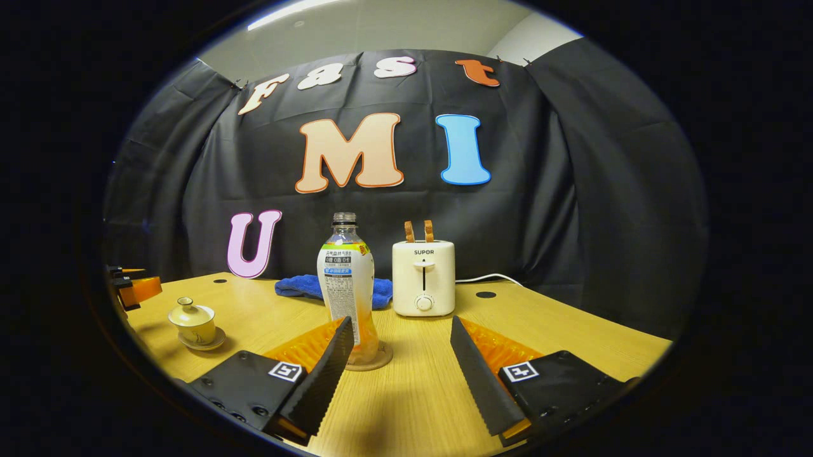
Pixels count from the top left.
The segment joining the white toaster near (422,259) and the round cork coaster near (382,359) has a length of 224 mm.
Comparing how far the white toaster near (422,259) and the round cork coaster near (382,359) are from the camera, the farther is the white toaster.
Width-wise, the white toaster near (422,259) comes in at 126 mm.
